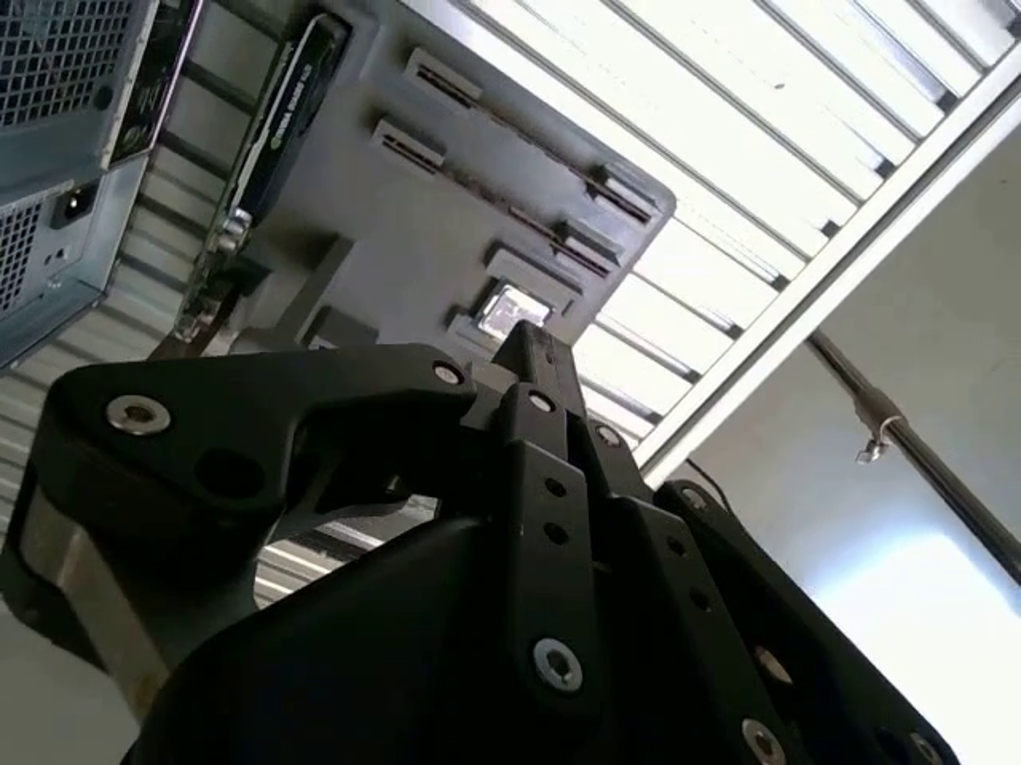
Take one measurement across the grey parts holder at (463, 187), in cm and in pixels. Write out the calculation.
Real size ≈ 16.0 cm
Opposite edges: (350, 316), (515, 83)
Size in pixels = √((515 - 350)² + (316 - 83)²) = 286 px
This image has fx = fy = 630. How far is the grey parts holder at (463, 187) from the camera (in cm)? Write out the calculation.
Distance = focal length · real size / size in pixels = 630 · 16.0 / 286 = 35.2 cm
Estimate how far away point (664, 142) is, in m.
0.334
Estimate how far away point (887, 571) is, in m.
1.738
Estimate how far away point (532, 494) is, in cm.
8.7
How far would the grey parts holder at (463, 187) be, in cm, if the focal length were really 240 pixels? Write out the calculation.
Distance = focal length · real size / size in pixels = 240 · 16.0 / 286 = 13.4 cm
